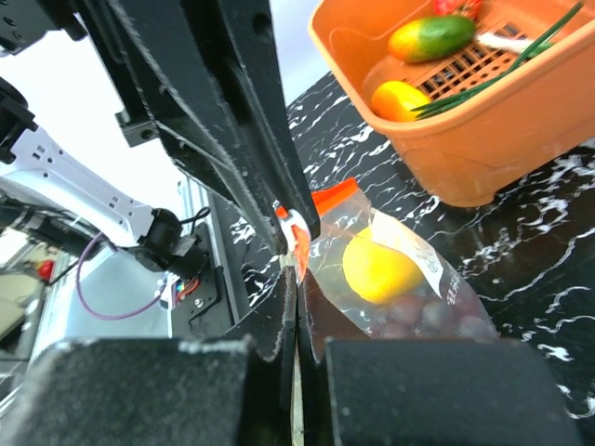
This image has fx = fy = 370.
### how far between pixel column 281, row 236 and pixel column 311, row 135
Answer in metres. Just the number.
0.566

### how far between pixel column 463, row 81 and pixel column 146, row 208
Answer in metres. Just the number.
0.494

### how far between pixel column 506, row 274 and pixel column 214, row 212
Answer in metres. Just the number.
0.530

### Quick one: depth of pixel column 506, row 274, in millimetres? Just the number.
367

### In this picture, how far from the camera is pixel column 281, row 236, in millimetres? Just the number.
141

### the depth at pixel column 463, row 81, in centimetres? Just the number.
50.6

